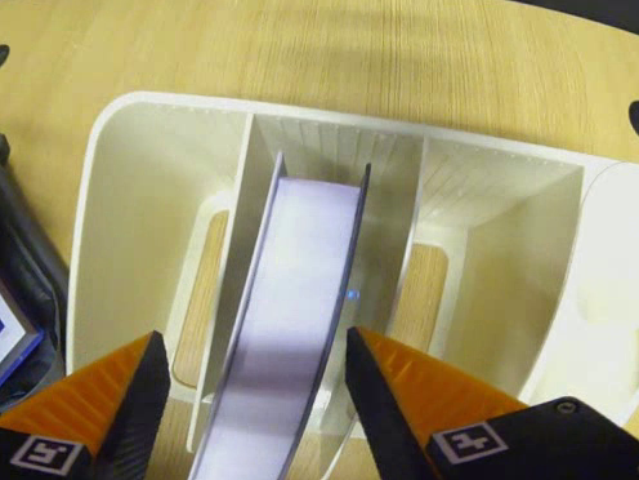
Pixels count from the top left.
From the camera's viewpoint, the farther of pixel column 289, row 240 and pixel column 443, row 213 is pixel column 443, row 213.
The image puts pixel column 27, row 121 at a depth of 15.2 inches.
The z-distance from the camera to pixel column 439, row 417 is 3.8 inches.
